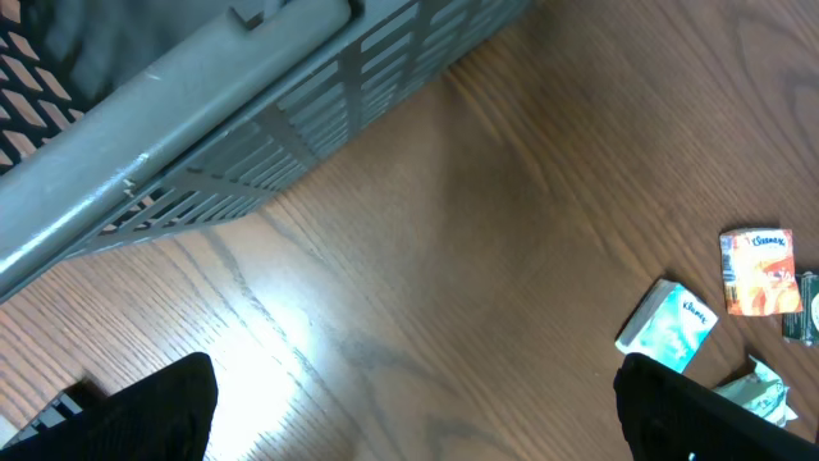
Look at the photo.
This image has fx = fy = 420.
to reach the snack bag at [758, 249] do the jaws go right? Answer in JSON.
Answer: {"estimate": true}
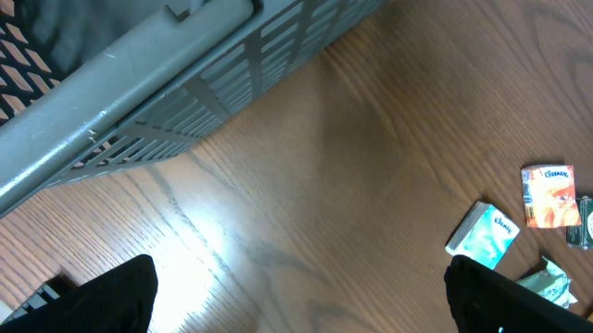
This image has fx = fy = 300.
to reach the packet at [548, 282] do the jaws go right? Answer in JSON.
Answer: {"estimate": true}
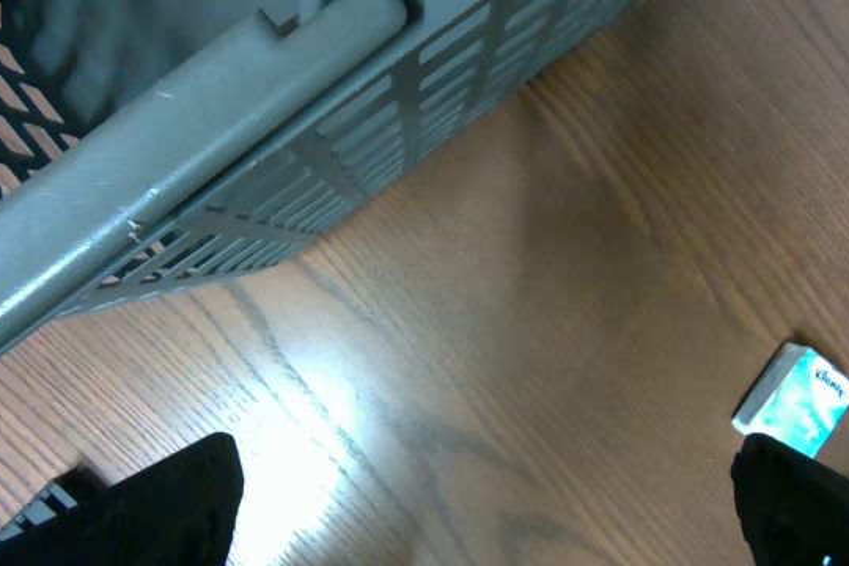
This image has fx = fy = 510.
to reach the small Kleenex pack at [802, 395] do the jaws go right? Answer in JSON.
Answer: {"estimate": true}
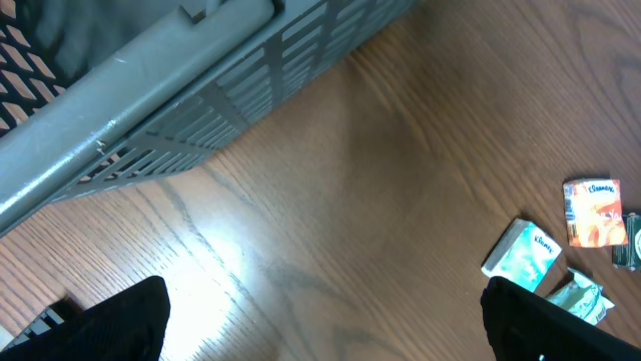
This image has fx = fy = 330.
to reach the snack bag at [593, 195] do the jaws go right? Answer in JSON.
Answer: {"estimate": true}
